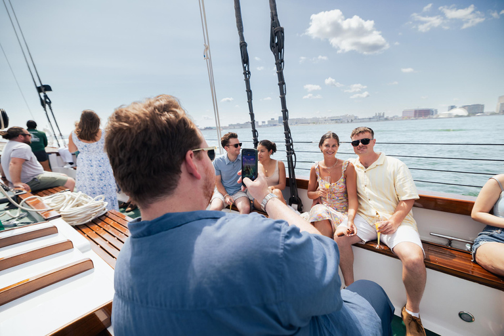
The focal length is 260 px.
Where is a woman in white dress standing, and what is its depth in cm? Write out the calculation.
Position in the image: (93, 159)
Edges: (83, 111), (109, 209)
Size in pixels = √((109 − 83)² + (209 − 111)²) = 101 px
True size ≈ 109.6 cm
Depth = focal length × true size / size in pixels = 260 × 109.6 / 101 = 282.1 cm
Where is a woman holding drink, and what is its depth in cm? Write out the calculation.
Position in the image: (333, 191)
Edges: (329, 132), (333, 237)
Size in pixels = √((333 − 329)² + (237 − 132)²) = 105 px
True size ≈ 97.7 cm
Depth = focal length × true size / size in pixels = 260 × 97.7 / 105 = 241.9 cm
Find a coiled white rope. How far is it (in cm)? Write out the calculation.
Position in the image: (77, 206)
Edges: (42, 201), (107, 210)
Size in pixels = √((107 − 42)² + (210 − 201)²) = 66 px
True size ≈ 56.6 cm
Depth = focal length × true size / size in pixels = 260 × 56.6 / 66 = 223.0 cm
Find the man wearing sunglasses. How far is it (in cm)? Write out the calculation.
Position in the image: (229, 177)
Edges: (229, 132), (229, 205)
Size in pixels = 205 − 132 = 73 px
True size ≈ 85.3 cm
Depth = focal length × true size / size in pixels = 260 × 85.3 / 73 = 303.8 cm
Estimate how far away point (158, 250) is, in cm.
89.0
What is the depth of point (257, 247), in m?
0.85
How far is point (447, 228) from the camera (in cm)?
217.3
